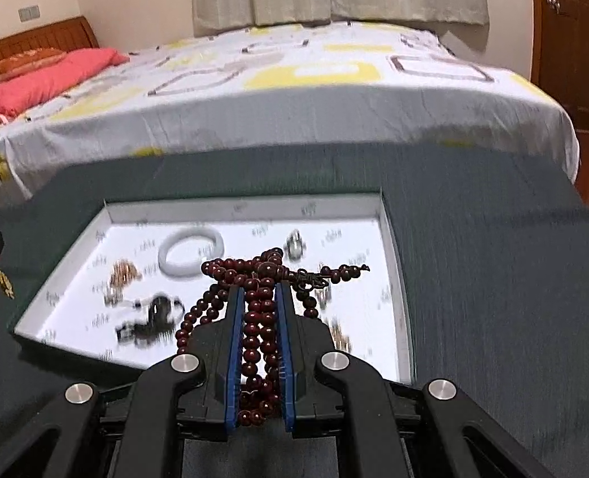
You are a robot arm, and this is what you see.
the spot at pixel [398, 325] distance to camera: 9.6 inches
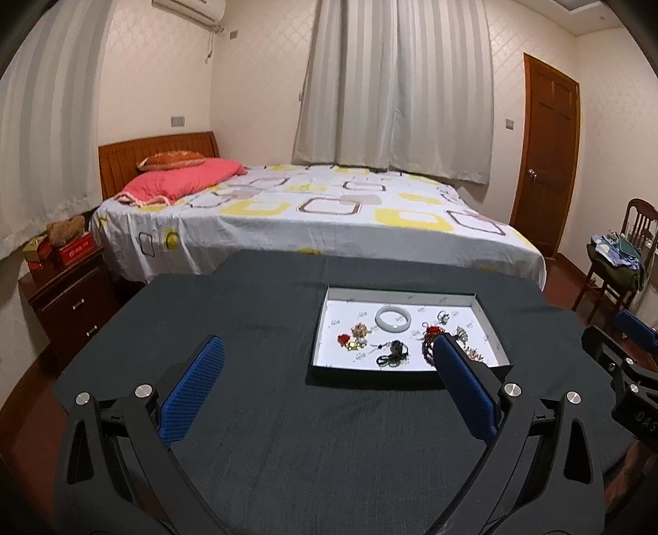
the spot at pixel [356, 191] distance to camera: 47.1 inches
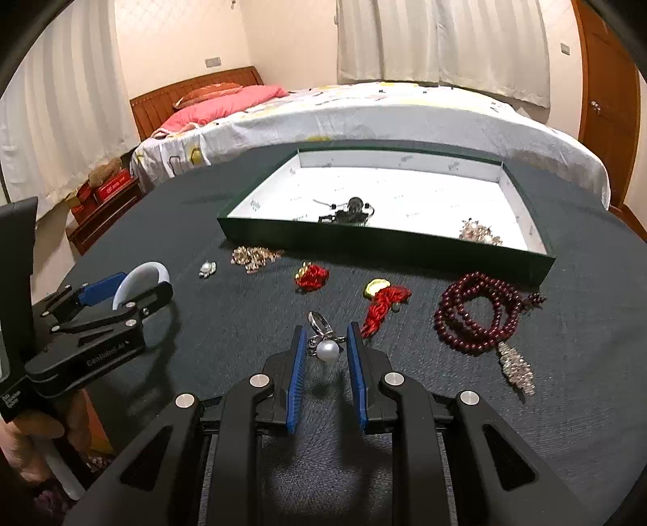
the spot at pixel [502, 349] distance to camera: 5.1 inches
